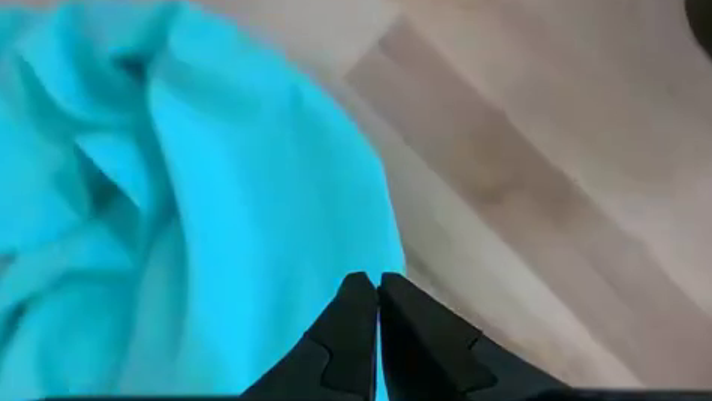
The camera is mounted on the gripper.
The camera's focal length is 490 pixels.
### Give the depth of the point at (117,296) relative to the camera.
Looking through the camera, the point at (117,296) is about 24.2 cm away.

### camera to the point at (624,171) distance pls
The z-distance from the camera to the point at (624,171) is 23.8 cm.

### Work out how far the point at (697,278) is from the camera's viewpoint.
The range from the camera to the point at (697,278) is 23.5 cm.

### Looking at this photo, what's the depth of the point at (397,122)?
The camera is separated from the point at (397,122) by 25.8 cm.

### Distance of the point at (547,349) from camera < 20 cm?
no

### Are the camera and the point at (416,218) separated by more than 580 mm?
no

